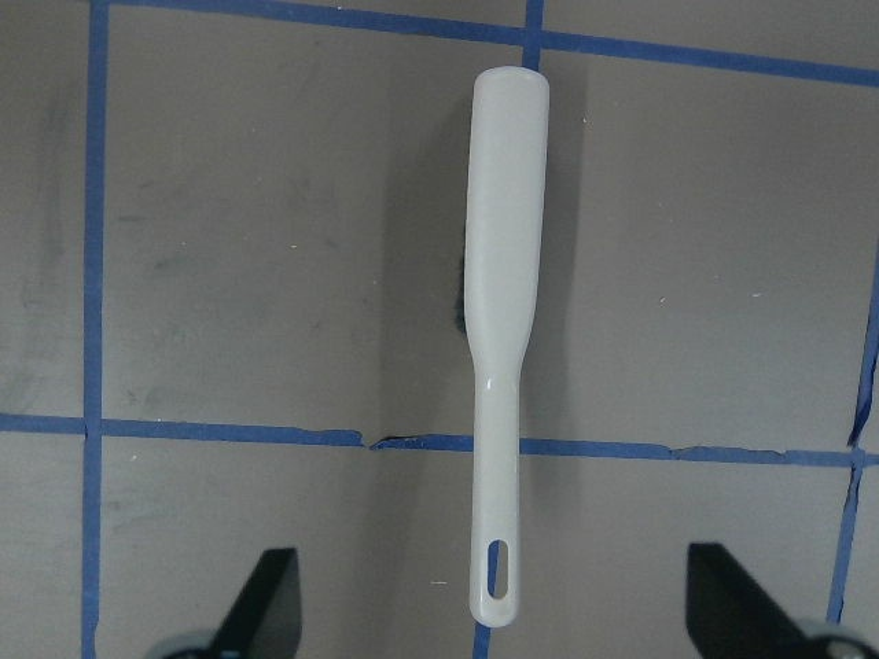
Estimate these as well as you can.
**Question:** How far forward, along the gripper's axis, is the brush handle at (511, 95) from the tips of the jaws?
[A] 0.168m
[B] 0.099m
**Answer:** [A] 0.168m

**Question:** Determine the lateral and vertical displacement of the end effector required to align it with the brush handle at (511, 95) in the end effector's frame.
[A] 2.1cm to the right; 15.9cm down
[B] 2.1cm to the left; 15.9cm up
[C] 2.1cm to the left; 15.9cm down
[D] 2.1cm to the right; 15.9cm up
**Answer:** [D] 2.1cm to the right; 15.9cm up

